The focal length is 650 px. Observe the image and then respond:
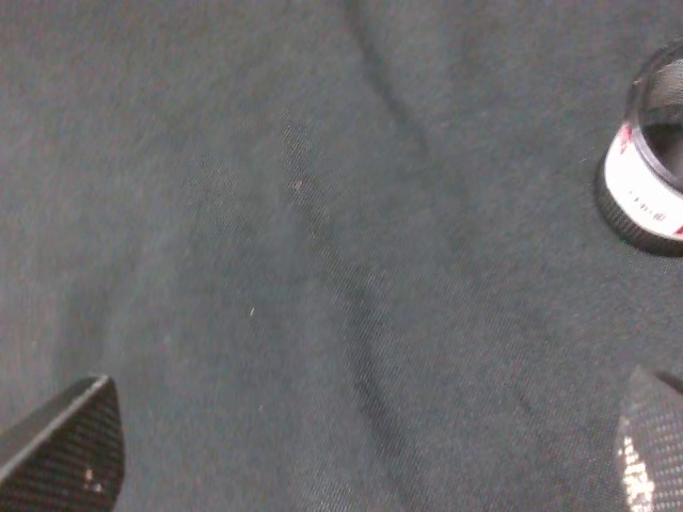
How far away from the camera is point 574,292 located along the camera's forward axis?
0.37 meters

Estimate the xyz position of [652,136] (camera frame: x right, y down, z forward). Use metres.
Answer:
(0.180, -0.067, 0.378)

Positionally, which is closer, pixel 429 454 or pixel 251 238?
pixel 429 454

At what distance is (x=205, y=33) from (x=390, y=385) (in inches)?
10.61

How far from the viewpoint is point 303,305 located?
15.35 inches

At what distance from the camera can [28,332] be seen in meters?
0.41

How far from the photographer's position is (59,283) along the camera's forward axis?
416 mm

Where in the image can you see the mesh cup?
(650, 160)

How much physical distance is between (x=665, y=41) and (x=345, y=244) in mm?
233

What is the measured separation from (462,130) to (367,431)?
19.1cm

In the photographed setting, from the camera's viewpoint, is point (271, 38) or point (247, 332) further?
point (271, 38)

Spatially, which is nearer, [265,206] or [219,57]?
[265,206]

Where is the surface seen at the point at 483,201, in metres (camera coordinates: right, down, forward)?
(0.086, -0.031, 0.392)

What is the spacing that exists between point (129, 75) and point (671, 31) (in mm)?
352

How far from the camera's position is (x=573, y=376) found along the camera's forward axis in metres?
0.36

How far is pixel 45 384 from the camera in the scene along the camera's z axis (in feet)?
1.31

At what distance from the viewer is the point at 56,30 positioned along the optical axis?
1.538 ft

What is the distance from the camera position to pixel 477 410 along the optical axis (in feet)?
1.18
